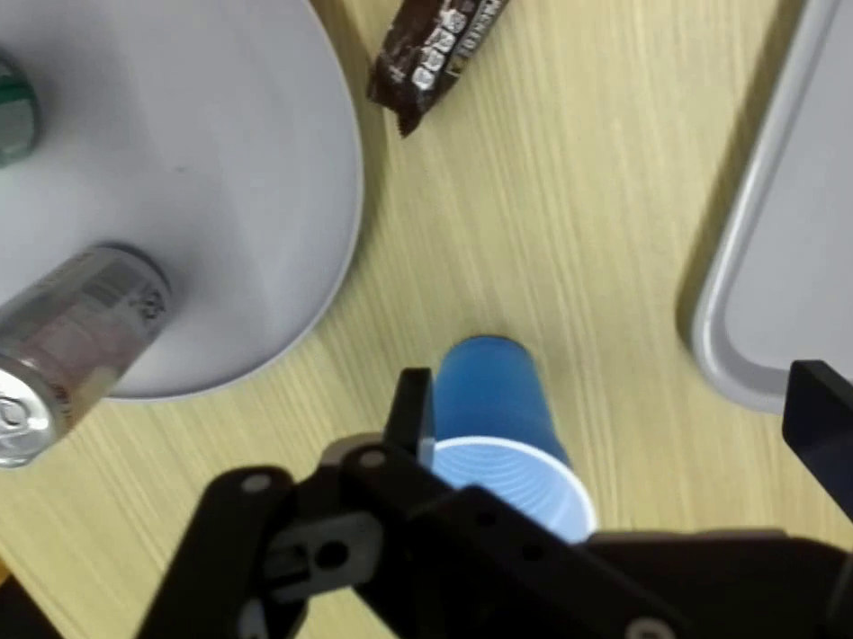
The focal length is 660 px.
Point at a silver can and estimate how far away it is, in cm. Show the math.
Position in the image: (81, 314)
Endpoints: (7, 302), (87, 412)
Apparent size = sqrt((87 - 7)^2 + (412 - 302)^2) = 136 px
Real size ≈ 5.6 cm
Depth = focal length * real size / apparent size = 660 * 5.6 / 136 = 27.2 cm
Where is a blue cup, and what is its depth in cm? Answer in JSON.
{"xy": [489, 394], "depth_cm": 28.4}
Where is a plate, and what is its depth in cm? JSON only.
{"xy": [265, 207], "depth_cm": 32.3}
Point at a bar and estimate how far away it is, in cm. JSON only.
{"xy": [435, 57], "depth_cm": 26.8}
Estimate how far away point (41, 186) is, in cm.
31.8
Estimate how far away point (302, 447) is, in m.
0.39
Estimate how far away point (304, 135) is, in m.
0.31
